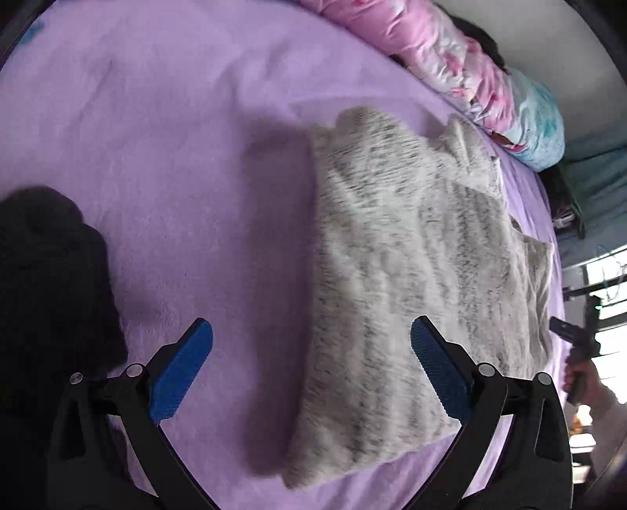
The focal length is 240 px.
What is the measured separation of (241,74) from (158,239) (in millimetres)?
197

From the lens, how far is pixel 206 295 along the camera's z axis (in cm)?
14.0

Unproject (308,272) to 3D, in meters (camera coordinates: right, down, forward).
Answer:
(-0.003, 0.011, 0.175)

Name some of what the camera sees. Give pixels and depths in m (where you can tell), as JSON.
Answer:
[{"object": "purple bed sheet", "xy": [176, 157], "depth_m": 0.155}, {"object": "fuzzy grey-and-white garment", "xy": [412, 275]}, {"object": "pink floral quilt", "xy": [470, 71]}]

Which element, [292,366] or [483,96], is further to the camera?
[483,96]

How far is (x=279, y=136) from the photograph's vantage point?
200 mm

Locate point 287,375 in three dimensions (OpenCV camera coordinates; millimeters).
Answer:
(-17, 79, 148)

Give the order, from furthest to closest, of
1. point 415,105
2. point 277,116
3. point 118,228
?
point 415,105
point 277,116
point 118,228

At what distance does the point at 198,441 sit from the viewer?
0.108 meters

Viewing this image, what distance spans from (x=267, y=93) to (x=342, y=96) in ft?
0.335

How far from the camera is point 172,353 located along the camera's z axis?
0.075 meters

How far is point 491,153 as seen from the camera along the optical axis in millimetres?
465

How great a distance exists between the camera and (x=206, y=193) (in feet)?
0.518

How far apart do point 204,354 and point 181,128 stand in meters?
0.175

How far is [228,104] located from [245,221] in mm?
122

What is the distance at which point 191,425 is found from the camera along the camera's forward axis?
0.111 metres

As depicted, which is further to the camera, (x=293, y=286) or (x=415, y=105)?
(x=415, y=105)

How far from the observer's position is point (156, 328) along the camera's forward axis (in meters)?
0.122
